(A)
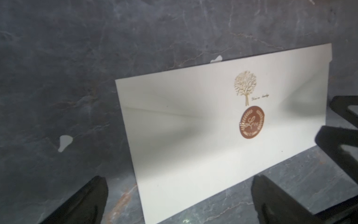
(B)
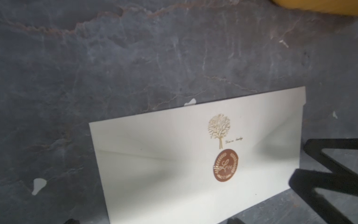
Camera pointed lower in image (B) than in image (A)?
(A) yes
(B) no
B
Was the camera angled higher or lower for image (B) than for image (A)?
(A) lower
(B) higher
B
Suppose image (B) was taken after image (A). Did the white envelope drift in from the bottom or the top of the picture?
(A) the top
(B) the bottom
A
